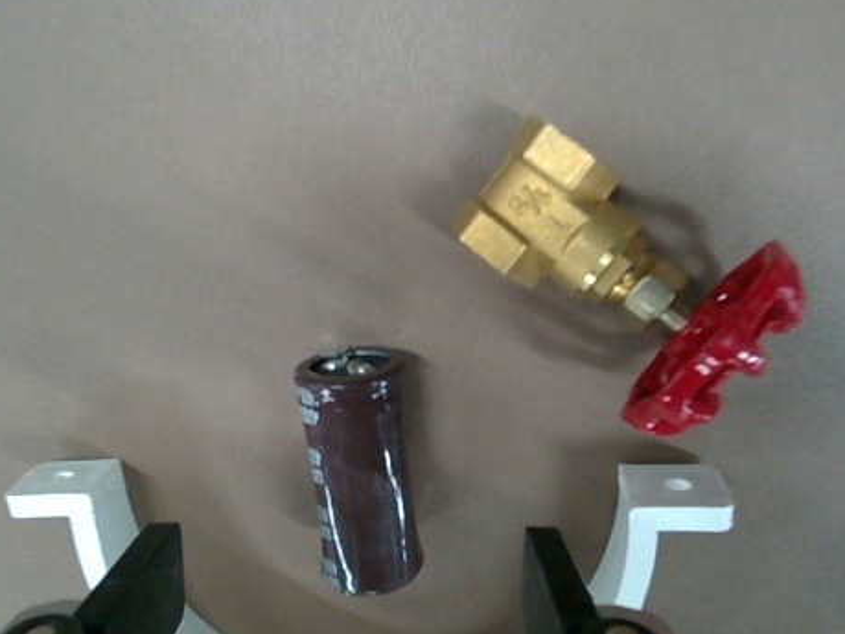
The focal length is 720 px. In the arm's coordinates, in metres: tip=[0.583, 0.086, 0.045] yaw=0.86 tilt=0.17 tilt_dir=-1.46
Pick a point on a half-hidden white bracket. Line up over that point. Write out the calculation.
Half-hidden white bracket: pixel (641, 550)
Going straight down, the gripper lands at: (367, 525)
Gap right in the image ~ 0.071 m
Gap up in the image ~ -0.005 m
Image right, in the arm's axes = (cos(yaw), sin(yaw)) = (cos(0.86), sin(0.86)) = (0.652, 0.758)
Image up, in the arm's axes = (-sin(yaw), cos(yaw)) = (-0.758, 0.652)
Move = gap right * image right + gap up * image up = 0.071 * (0.652, 0.758) + (-0.005) * (-0.758, 0.652) = (0.050, 0.051) m
Goal = tip + move = (0.583, 0.086) + (0.050, 0.051) = (0.633, 0.137) m
Length of the move = sqrt(0.050**2 + 0.051**2) = 0.071 m
Lined up already (within 0.02 m)? 0.071 >= 0.02, so no
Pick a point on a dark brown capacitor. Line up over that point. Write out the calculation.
Dark brown capacitor: pixel (359, 469)
Going straight down, the gripper lands at: (367, 525)
Gap right in the image ~ -0.002 m
Gap up in the image ~ 0.016 m
Image right, in the arm's axes = (cos(yaw), sin(yaw)) = (cos(0.86), sin(0.86)) = (0.652, 0.758)
Image up, in the arm's axes = (-sin(yaw), cos(yaw)) = (-0.758, 0.652)
Move = gap right * image right + gap up * image up = -0.002 * (0.652, 0.758) + 0.016 * (-0.758, 0.652) = (-0.013, 0.009) m
Goal = tip + move = (0.583, 0.086) + (-0.013, 0.009) = (0.570, 0.095) m
Length of the move = sqrt((-0.013)**2 + 0.009**2) = 0.016 m
Lined up already (within 0.02 m)? 0.016 < 0.02, so yes
